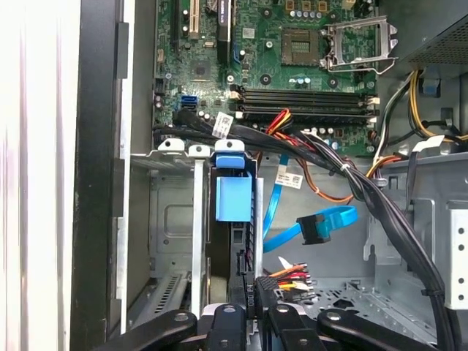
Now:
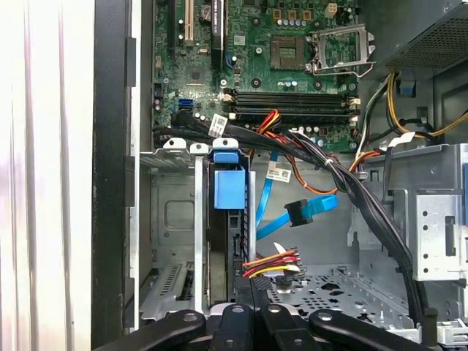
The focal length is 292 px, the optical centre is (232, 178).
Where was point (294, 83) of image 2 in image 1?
[307, 80]
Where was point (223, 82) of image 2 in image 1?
[230, 78]
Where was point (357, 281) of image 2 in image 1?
[373, 299]
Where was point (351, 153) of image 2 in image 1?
[368, 157]
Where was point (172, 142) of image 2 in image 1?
[168, 144]
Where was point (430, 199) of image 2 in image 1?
[466, 215]
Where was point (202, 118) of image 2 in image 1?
[206, 116]
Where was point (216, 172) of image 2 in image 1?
[219, 178]
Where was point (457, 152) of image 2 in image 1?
out of view
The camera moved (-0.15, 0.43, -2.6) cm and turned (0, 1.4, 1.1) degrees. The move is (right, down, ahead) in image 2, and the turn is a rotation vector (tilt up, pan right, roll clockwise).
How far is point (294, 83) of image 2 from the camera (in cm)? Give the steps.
In image 1: (307, 80)
Lens distortion: small
Without the rotation = (307, 80) rotated by (0, -1.4, -1.1) degrees = (298, 79)
Parallax in x = 298 − 294 = 4 px, too small to triangulate
Depth by eye ≈ 33.7 cm
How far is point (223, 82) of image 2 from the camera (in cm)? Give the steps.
In image 1: (230, 78)
Lens distortion: small
Without the rotation = (230, 78) rotated by (0, -1.4, -1.1) degrees = (221, 78)
Parallax in y = 78 − 82 = -4 px, too small to triangulate
Depth by eye ≈ 33.9 cm
